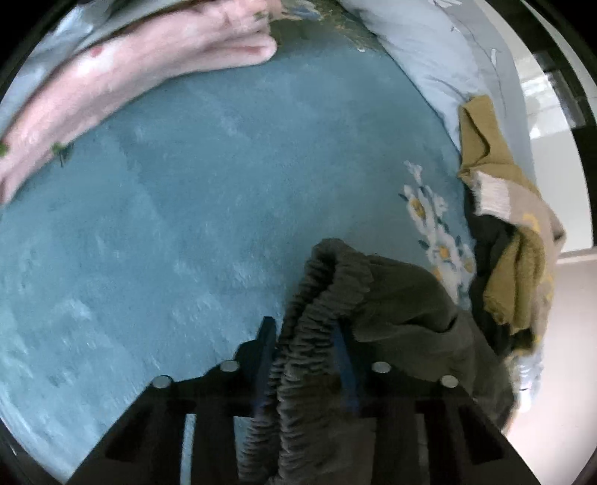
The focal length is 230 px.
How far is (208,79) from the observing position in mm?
130

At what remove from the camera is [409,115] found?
243 millimetres

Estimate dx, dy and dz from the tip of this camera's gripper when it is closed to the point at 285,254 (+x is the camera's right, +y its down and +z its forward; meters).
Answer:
(-0.010, -0.036, 0.014)

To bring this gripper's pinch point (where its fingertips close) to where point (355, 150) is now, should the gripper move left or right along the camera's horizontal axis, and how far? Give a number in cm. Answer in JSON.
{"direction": "right", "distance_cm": 4.8}

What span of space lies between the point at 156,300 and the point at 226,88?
0.524 ft

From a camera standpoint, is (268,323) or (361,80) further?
(361,80)

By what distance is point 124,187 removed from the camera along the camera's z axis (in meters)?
0.102

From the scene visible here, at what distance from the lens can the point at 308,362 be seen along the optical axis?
10.3 centimetres

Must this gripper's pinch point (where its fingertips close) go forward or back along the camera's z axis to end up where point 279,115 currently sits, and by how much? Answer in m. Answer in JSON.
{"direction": "forward", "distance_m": 0.025}

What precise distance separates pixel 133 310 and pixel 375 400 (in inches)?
4.90

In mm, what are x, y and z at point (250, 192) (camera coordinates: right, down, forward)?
(-33, -40, 139)

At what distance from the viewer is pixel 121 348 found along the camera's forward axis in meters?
0.092

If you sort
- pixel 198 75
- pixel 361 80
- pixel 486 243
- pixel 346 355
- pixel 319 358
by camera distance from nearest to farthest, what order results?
pixel 346 355 → pixel 319 358 → pixel 198 75 → pixel 361 80 → pixel 486 243

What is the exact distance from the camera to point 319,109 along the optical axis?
174 mm

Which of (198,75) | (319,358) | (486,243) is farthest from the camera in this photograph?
(486,243)

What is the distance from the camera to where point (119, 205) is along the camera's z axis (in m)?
0.100

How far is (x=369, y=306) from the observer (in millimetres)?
125

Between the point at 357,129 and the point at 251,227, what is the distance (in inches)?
5.70

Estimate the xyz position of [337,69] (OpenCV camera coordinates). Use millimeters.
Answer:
(41, -216, 197)

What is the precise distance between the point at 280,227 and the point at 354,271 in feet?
0.192

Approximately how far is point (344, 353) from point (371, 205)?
13.5 cm

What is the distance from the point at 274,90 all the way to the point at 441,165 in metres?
0.241

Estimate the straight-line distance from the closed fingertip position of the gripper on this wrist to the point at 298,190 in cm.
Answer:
8.4

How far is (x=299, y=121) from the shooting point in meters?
0.162

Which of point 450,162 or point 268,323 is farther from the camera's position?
point 450,162

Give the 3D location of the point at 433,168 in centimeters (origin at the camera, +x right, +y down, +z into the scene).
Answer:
(16.9, -11.4, 24.5)

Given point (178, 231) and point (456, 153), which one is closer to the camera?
point (178, 231)
